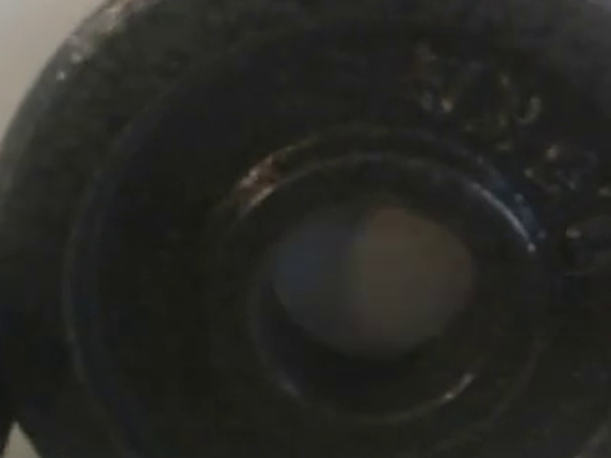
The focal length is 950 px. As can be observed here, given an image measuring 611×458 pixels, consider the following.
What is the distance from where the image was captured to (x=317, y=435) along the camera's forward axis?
0.124 meters

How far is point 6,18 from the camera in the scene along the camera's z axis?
0.128m

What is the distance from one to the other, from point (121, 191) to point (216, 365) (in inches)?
0.98

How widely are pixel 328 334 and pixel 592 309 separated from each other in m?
0.037

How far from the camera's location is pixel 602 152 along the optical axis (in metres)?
0.111

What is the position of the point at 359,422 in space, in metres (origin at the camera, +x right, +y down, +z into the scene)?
(0.007, 0.024, 0.123)

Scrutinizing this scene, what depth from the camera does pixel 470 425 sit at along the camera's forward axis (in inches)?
4.83

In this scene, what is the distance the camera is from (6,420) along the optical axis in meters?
0.132

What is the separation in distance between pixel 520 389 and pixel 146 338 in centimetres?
4.7

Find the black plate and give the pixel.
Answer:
(367, 268)

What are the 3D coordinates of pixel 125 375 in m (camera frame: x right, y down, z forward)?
(-0.022, 0.018, 0.122)

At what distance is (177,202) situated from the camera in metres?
0.116

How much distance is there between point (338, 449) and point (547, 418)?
0.086 feet

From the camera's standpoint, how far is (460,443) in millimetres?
123

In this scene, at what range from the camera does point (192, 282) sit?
11.9 centimetres
